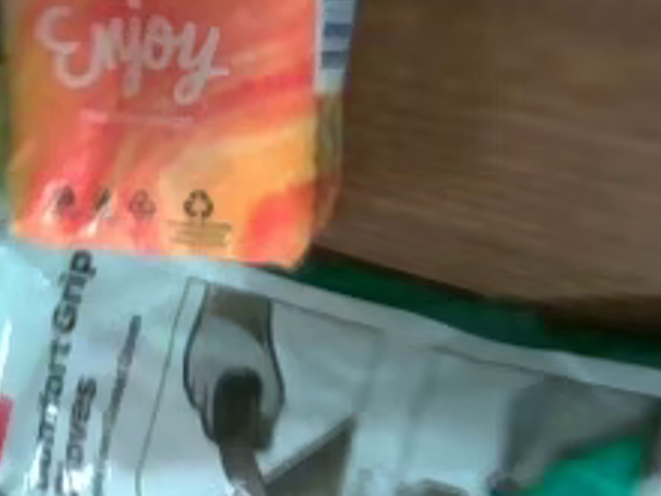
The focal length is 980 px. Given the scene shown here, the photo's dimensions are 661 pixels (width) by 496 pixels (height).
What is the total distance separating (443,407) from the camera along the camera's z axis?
17.1 cm

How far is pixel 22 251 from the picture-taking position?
0.19 m

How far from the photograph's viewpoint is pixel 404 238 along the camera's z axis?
181mm

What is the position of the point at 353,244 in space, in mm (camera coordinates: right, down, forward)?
(3, 0, 183)

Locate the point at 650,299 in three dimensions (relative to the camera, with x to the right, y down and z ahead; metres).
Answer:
(0.053, 0.009, 0.176)

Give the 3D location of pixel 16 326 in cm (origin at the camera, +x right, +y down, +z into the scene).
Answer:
(-6.5, 1.6, 19.5)

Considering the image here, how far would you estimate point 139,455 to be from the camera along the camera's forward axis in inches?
7.39

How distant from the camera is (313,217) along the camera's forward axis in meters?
0.16

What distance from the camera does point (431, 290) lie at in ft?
0.60

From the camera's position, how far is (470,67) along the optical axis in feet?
0.57

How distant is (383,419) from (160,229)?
0.05m

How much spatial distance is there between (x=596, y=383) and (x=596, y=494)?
0.02 m

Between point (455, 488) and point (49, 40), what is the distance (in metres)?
0.10

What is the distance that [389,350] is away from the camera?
0.575 ft

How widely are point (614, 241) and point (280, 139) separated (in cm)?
6.0

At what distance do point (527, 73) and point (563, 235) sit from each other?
0.092 ft

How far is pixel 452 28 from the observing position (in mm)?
171

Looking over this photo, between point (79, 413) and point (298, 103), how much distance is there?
3.15 inches
